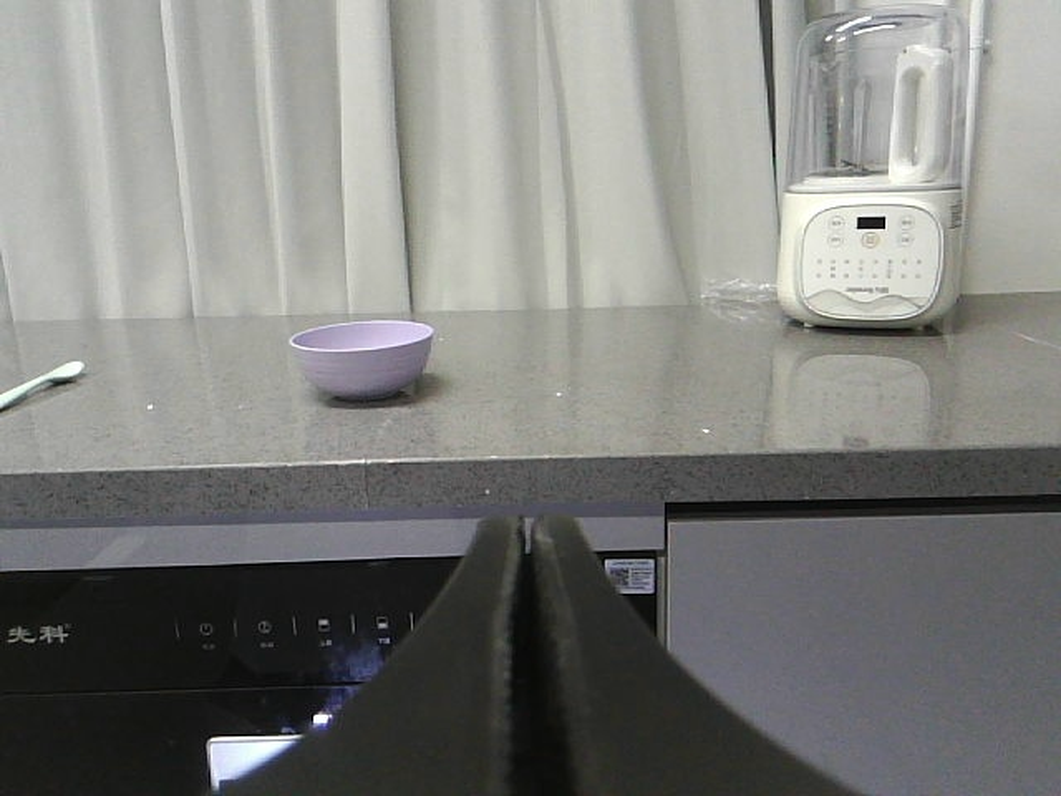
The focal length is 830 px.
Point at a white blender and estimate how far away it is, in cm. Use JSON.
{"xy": [871, 174], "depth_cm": 99.2}
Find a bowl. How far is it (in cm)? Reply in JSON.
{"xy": [362, 359], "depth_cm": 72.2}
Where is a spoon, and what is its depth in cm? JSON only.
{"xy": [42, 382], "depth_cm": 84.2}
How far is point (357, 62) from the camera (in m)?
1.15
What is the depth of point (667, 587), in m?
0.65
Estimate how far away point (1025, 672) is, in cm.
67.0
